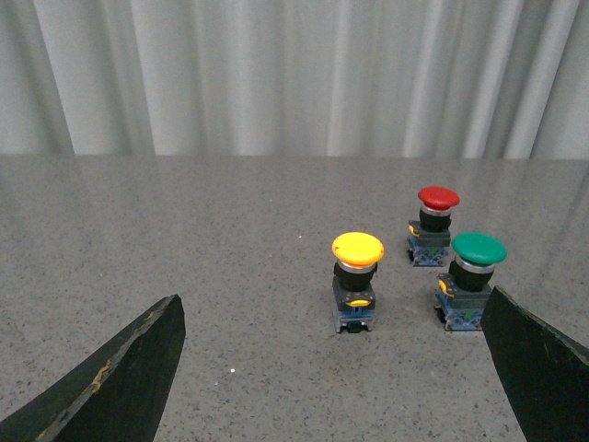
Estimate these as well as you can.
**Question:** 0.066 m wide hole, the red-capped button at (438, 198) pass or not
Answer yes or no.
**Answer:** yes

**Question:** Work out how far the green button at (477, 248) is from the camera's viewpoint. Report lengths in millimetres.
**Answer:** 274 mm

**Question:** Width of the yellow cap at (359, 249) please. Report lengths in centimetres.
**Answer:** 3.8 cm

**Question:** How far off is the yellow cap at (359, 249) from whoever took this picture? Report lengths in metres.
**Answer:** 0.271 m

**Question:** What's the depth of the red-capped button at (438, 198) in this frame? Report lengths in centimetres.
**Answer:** 34.8 cm

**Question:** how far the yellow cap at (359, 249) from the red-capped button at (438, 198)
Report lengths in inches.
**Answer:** 4.9 in

